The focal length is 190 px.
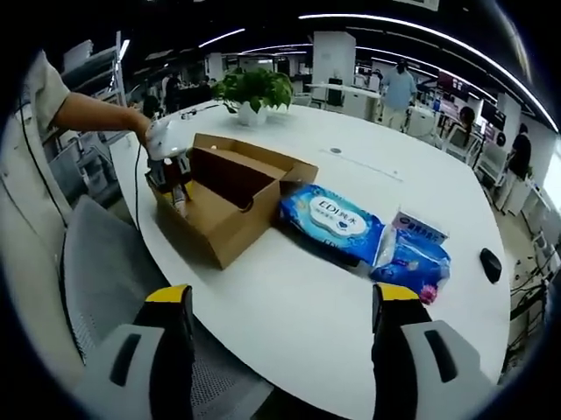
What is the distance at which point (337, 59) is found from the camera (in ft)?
13.07

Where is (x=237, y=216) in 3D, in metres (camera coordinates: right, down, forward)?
(-0.062, 0.014, 0.257)

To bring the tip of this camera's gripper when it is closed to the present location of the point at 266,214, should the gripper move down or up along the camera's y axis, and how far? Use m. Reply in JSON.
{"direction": "up", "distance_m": 0.041}

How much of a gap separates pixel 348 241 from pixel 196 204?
33.1 centimetres

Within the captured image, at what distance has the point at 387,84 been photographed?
1.88 m

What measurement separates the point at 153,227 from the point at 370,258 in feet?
1.43

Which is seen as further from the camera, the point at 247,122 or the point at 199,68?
the point at 199,68

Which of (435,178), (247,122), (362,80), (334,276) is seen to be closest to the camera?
(334,276)

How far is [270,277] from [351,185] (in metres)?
0.31

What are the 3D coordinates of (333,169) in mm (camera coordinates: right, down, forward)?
(147, -106, 504)

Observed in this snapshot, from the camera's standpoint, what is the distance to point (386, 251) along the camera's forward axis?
256 mm

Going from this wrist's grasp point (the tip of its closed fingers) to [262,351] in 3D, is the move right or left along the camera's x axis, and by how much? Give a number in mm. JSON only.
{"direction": "left", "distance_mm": 36}

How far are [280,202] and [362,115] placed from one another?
3.15 m

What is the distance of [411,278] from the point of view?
214 mm

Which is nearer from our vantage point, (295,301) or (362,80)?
(295,301)

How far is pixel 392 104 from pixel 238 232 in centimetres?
282.8

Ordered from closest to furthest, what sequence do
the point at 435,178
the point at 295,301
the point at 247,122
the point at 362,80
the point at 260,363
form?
the point at 260,363
the point at 295,301
the point at 435,178
the point at 247,122
the point at 362,80

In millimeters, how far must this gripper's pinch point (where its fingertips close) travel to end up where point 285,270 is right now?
159

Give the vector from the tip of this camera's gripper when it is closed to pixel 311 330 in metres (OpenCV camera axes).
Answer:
(0.029, 0.113, 0.079)

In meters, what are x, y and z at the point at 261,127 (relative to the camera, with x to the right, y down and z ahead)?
(-0.092, -0.366, 0.794)

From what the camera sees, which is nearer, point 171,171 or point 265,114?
point 171,171

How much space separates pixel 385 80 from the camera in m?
1.89

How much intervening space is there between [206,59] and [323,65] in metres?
3.86

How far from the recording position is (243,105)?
73.0 centimetres

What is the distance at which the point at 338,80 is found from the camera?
13.602 feet

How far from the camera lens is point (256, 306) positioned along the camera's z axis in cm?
23.5

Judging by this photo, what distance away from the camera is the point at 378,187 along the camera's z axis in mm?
439
